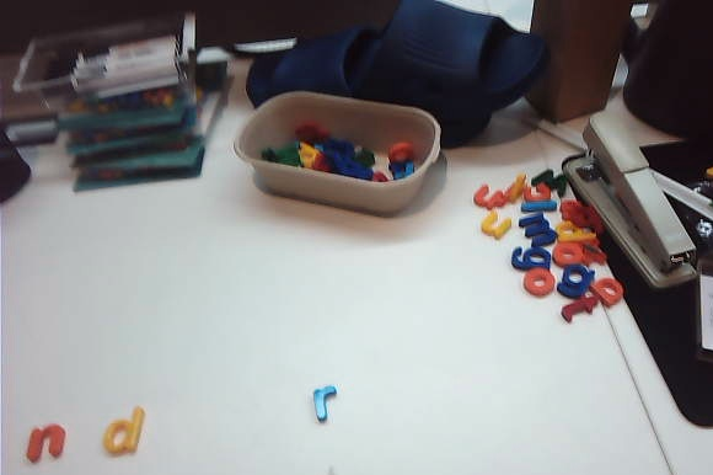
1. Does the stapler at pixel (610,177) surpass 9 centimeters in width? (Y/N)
N.
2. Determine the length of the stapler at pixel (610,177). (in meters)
About 0.154 meters.
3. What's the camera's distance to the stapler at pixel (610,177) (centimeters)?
About 47.3 centimeters.
